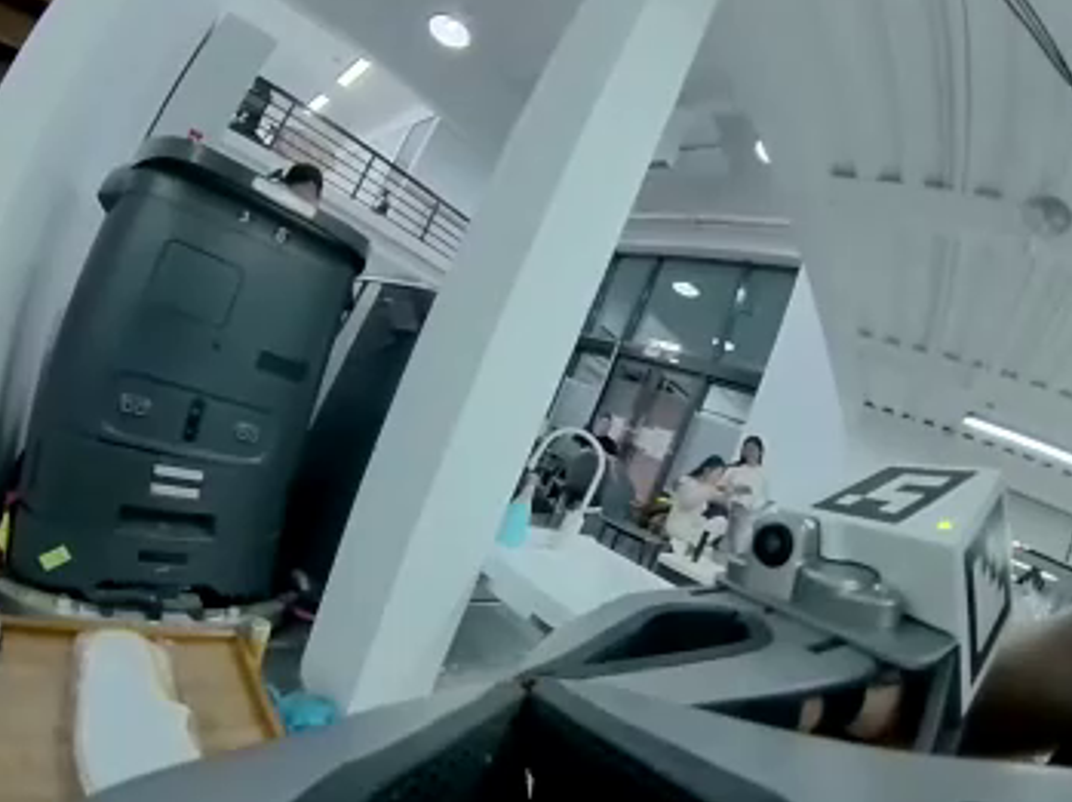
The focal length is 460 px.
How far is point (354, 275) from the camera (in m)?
0.99
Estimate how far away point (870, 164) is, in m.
1.71
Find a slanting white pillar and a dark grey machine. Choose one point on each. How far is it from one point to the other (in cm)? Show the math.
Slanting white pillar: at (486, 367), depth ≈ 81.5 cm
Dark grey machine: at (201, 324), depth ≈ 74.9 cm
Difference across the image ≈ 54.8 cm
Depth difference = 81.5 - 74.9 = 6.6 cm
Distance = √(difference across the image² + depth difference²) = √(54.8² + 6.6²) = 55.2 cm
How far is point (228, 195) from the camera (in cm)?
69.6
